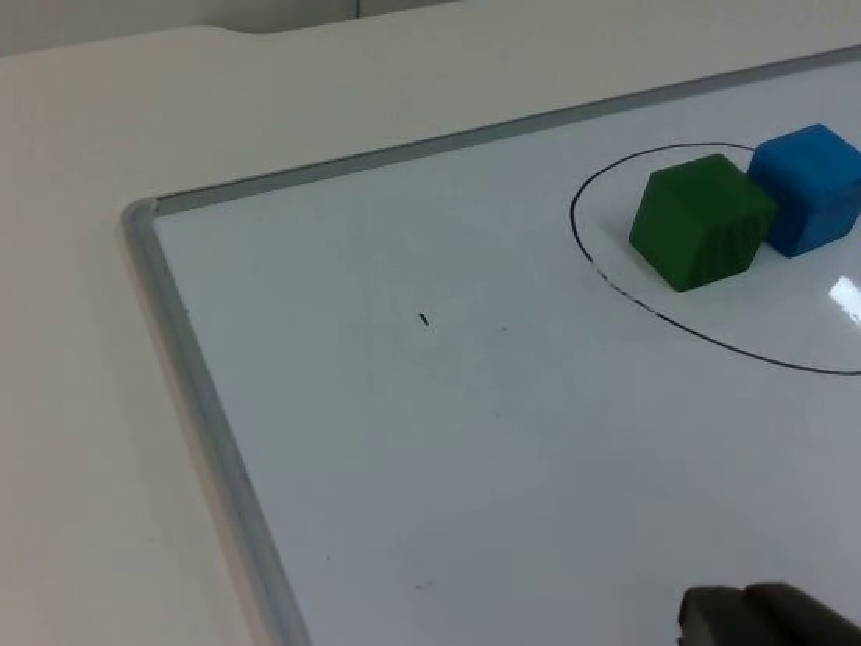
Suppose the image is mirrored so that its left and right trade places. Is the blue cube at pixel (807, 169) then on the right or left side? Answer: left
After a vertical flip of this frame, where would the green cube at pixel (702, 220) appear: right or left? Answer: right
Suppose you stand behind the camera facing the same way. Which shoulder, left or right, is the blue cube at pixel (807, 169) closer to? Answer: right
